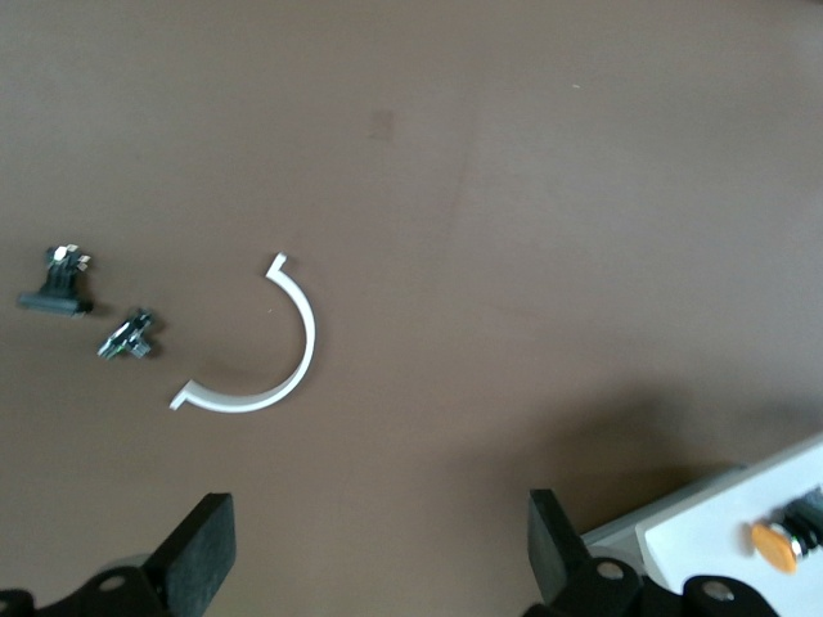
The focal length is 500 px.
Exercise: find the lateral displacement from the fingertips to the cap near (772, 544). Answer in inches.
Right 11.9 inches
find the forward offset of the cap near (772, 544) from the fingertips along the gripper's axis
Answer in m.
Approx. 0.231 meters
